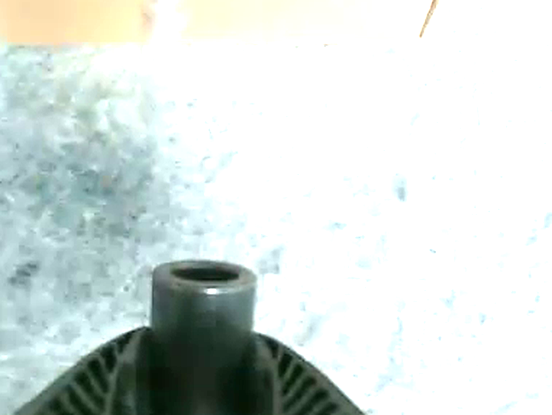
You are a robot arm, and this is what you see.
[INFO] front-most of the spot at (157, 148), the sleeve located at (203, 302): the sleeve located at (203, 302)
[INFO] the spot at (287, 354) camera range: 119 millimeters
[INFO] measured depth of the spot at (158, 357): 118 millimeters
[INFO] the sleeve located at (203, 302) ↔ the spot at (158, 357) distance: 14 millimeters
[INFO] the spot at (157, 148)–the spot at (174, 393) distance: 126 millimeters
